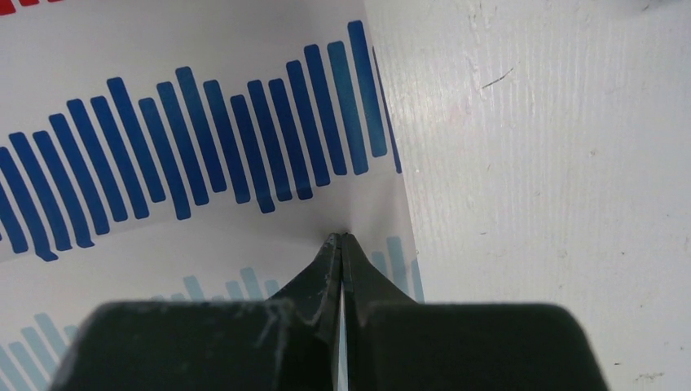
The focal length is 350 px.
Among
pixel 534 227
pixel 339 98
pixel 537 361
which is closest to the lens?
pixel 537 361

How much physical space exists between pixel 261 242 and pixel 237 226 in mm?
12

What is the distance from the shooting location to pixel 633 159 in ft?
0.505

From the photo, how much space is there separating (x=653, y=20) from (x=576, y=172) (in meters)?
0.063

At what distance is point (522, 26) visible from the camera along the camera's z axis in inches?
5.20

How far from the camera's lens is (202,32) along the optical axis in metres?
0.122

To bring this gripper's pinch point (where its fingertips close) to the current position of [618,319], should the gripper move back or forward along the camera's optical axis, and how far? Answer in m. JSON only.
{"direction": "forward", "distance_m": 0.032}

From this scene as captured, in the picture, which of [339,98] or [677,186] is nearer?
[339,98]

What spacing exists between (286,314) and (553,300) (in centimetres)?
18.2

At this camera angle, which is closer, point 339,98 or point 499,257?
point 339,98

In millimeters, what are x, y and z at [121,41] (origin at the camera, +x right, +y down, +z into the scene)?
(-77, -54, 121)

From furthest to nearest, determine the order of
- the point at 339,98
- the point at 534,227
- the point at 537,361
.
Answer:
the point at 534,227 → the point at 339,98 → the point at 537,361

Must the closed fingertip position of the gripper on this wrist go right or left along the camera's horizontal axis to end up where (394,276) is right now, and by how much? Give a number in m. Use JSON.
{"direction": "right", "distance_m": 0.024}

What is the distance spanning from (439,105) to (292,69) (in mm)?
58

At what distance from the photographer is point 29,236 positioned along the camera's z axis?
13.8 cm

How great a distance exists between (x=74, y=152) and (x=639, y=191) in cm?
23.8

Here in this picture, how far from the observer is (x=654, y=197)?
161 millimetres

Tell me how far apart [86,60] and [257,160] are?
2.64 inches

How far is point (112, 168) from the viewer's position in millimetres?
134

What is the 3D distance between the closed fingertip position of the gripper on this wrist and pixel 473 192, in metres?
0.060

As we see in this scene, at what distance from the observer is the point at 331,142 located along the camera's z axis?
0.453 feet

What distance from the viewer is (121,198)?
0.450 feet

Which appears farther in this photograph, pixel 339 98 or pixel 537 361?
pixel 339 98

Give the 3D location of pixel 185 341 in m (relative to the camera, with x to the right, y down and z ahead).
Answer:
(-0.014, 0.013, 0.032)

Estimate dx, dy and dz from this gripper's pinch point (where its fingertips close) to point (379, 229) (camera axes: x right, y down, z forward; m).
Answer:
(0.016, -0.004, 0.002)

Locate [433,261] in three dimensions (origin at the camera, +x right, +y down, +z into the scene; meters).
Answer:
(0.041, 0.030, 0.160)

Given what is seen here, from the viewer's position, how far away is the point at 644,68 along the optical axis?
142 mm
